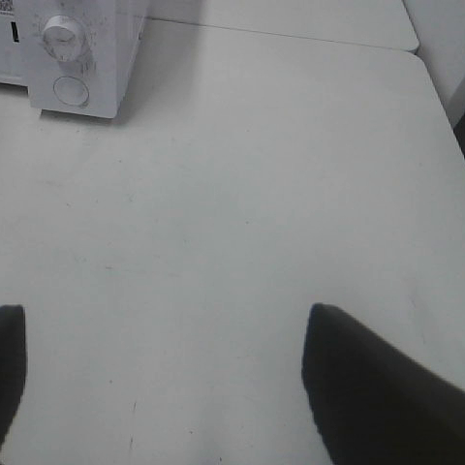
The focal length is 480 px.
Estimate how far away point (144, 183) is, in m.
0.484
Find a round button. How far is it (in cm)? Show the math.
Location: (72, 91)
Edge pixels: (53, 86), (88, 95)
Apparent size = sqrt((88 - 53)**2 + (95 - 86)**2) = 36 px
True size ~ 3.6 cm
Distance = focal length * true size / apparent size = 480 * 3.6 / 36 = 48.0 cm
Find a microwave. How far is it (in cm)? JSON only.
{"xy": [69, 50], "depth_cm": 44.1}
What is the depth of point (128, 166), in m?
0.497
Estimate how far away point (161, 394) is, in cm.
35.5
